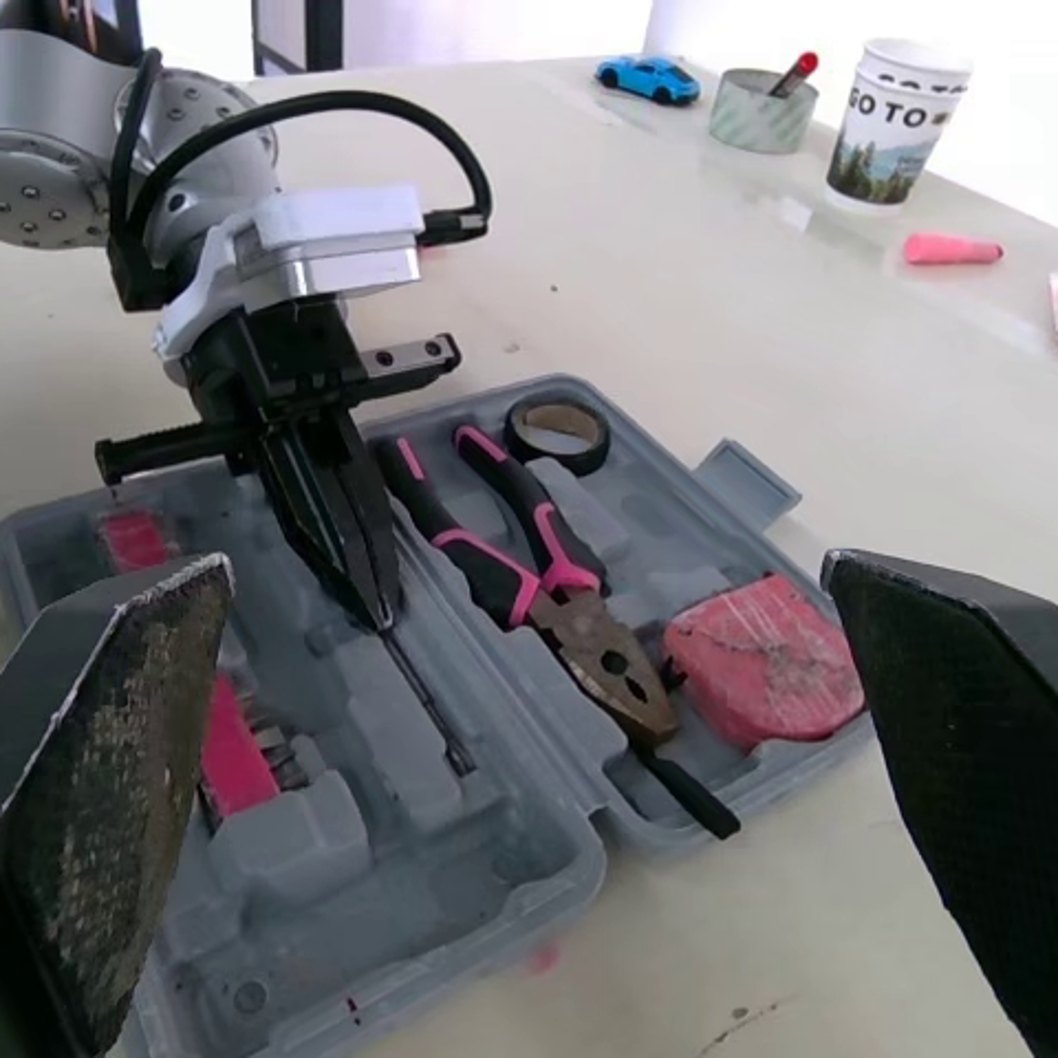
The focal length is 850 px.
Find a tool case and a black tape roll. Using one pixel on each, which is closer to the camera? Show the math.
Tool case: at (393, 880), depth ≈ 22.6 cm
Black tape roll: at (565, 417), depth ≈ 37.1 cm
Compare the depths: 22.6 < 37.1
Closer to the camera: tool case
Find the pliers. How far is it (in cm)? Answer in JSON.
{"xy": [560, 605], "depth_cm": 29.4}
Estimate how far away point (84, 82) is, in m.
0.277
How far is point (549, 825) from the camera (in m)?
0.235
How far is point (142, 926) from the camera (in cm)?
7.4
